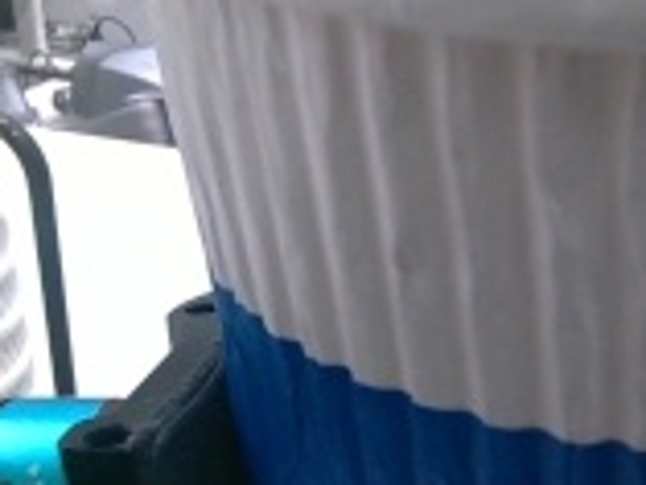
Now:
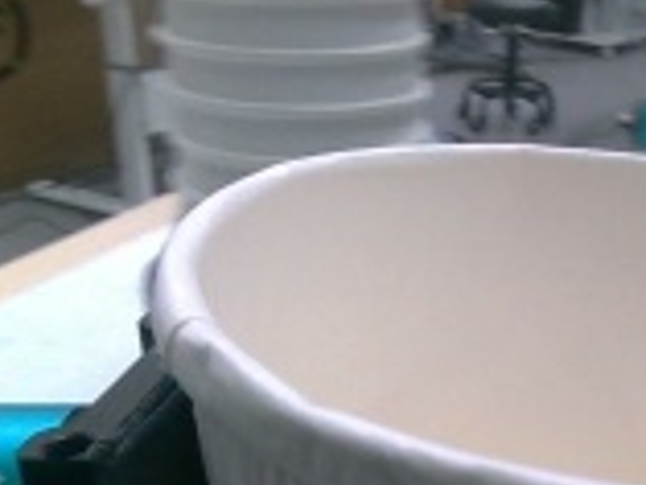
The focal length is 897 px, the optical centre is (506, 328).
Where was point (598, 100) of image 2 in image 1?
hidden
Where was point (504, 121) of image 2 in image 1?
hidden
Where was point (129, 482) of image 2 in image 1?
on the gripper
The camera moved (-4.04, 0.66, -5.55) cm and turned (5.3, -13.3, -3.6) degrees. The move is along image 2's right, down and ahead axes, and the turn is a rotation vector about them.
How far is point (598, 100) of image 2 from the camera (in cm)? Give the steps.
Same point in image 1: hidden, so can't triangulate
Depth by eye ≈ 363.5 cm
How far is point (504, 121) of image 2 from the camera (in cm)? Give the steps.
Same point in image 1: hidden, so can't triangulate
Depth by eye ≈ 333.3 cm
